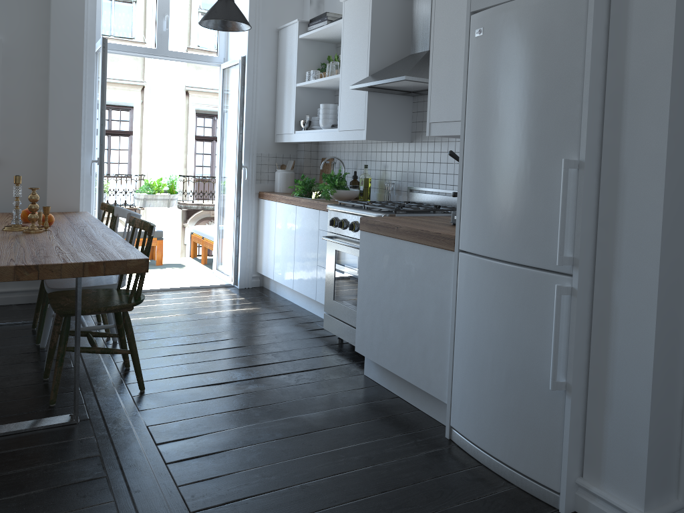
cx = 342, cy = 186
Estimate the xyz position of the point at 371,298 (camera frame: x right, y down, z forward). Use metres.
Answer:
(0.15, 0.59, 3.09)

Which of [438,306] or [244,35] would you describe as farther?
[244,35]

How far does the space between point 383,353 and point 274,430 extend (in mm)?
700

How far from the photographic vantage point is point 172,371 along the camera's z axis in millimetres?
3189

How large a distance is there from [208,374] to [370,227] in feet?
3.88

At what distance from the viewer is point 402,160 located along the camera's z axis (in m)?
4.30

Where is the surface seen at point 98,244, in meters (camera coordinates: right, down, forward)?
(-1.20, 0.28, 2.90)

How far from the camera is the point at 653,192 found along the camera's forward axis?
1819 millimetres

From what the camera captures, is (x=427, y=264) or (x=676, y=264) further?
(x=427, y=264)

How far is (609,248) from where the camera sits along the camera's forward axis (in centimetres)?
195

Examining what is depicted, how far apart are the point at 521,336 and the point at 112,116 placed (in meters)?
12.1

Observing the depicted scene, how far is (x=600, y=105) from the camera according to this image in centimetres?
198

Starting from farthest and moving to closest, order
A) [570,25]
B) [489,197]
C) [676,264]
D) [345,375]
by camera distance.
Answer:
[345,375], [489,197], [570,25], [676,264]

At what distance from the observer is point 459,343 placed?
97.1 inches

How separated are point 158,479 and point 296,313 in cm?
242

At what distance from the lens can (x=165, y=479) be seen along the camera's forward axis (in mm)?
2114

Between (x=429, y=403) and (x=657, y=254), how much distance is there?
1.37 m

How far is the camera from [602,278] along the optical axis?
1970 mm

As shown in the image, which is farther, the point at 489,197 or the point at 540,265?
the point at 489,197

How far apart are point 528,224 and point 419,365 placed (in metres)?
0.95

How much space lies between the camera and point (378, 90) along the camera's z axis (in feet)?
13.2

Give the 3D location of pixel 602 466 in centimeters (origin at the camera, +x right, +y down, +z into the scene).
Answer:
(87, 93, 195)

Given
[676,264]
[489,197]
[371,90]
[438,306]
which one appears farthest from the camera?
[371,90]
